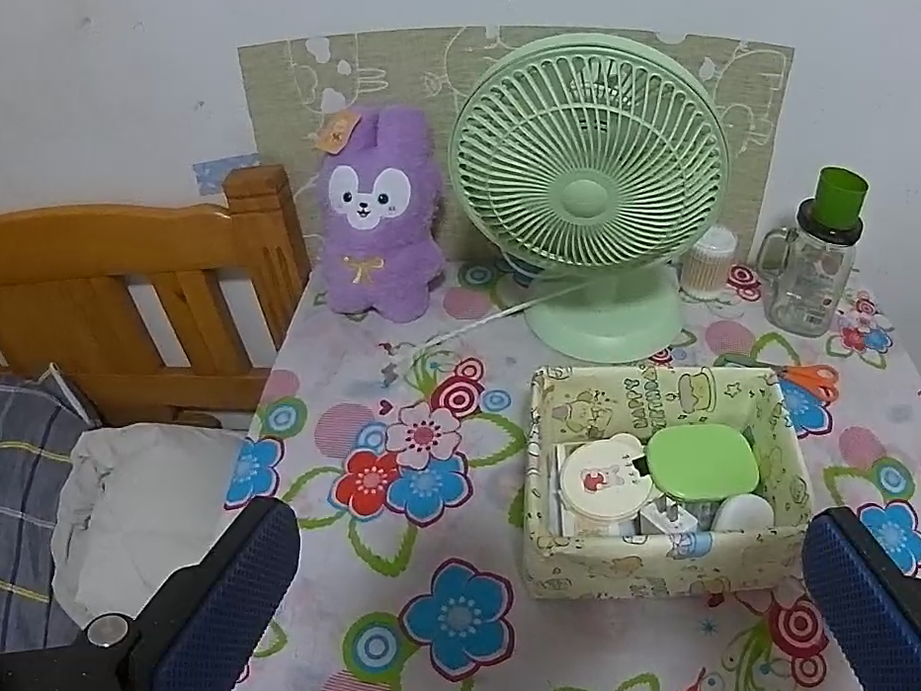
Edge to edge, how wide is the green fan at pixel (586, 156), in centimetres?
My estimate is 21.3 cm.
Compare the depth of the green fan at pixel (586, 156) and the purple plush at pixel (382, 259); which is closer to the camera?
The green fan is closer to the camera.
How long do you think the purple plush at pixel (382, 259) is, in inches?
It's 8.6 in long.
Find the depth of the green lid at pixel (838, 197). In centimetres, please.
Close to 53.4 cm.
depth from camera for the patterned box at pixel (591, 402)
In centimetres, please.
Around 48.2 cm.
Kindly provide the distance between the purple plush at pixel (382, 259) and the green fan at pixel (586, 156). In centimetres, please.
I'd say 27.6 cm.
